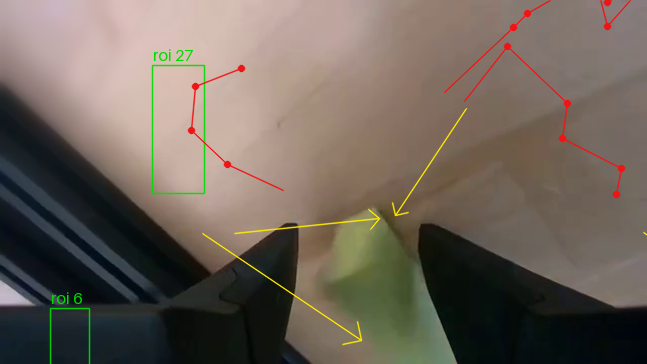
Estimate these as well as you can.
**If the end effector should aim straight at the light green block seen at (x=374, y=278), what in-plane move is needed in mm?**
right: 7 millimetres; down: 16 millimetres

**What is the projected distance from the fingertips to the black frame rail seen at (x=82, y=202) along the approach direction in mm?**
approx. 15 millimetres

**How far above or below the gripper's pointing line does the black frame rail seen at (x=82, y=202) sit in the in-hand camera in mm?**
up: 8 millimetres

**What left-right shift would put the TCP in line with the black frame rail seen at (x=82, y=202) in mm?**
left: 102 millimetres

